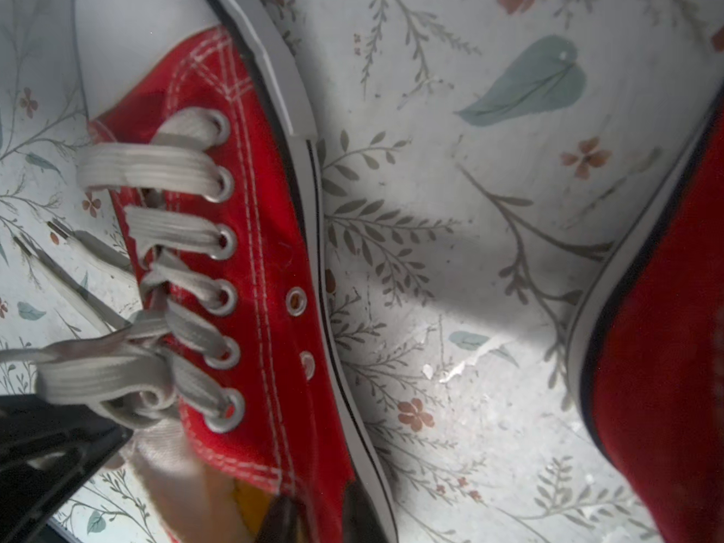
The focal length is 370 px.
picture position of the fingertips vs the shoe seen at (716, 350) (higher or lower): lower
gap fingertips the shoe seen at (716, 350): 8.4 centimeters
